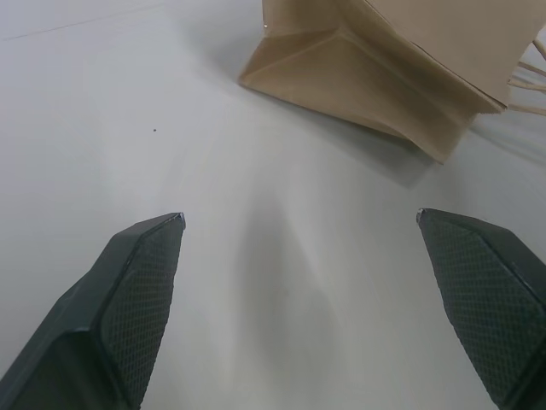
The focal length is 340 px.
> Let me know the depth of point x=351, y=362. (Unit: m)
Depth: 0.127 m.
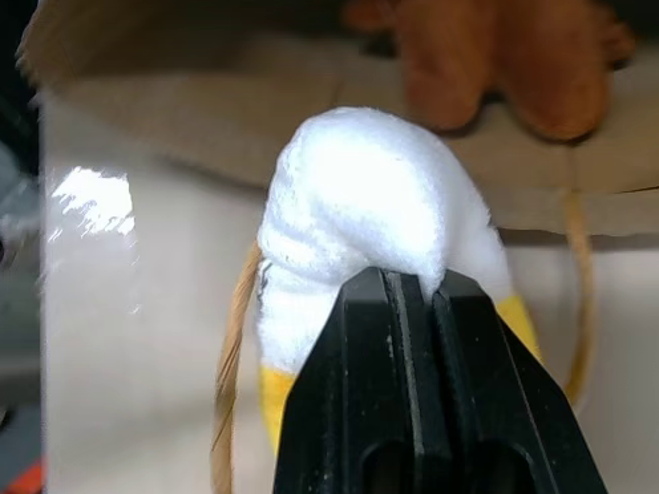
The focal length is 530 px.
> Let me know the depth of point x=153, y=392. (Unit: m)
Depth: 0.150 m.
